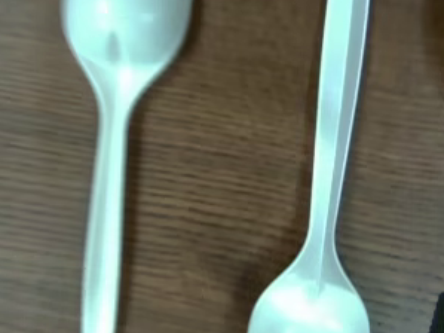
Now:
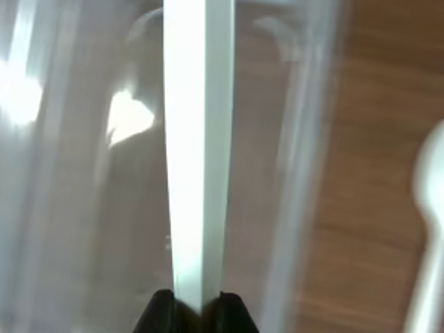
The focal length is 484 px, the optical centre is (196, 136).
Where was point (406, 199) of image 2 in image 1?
[55, 51]
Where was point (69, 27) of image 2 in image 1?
out of view
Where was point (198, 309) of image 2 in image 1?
moved
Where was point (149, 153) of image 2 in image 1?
out of view
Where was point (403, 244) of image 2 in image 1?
[64, 133]
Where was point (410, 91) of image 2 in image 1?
out of view
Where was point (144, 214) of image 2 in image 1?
out of view
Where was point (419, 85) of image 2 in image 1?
out of view
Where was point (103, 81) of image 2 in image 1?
out of view
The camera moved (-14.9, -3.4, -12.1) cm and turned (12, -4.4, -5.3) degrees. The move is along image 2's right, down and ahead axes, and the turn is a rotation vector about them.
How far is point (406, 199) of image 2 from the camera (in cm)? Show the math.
Match in image 1: (55, 51)
Lens distortion: small
Corrected for the turn = (55, 51) rotated by (-12, 4.4, 5.3) degrees = (100, 143)
Disparity in x = 100 - 406 = -306 px
Pixels from centre = 100 - 196 = -96 px
Depth = (focal length * move right - pixels from centre * move ahead) / disparity = (484 * (-14.9) - (-96) * (-12.1)) / (-306) = (-7211.6 - 1161.6) / (-306) = -8373.2 / (-306) = 27.4 cm
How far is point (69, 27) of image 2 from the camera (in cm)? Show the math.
Match in image 1: out of view, so can't triangulate
Estimated depth ≈ 31.3 cm
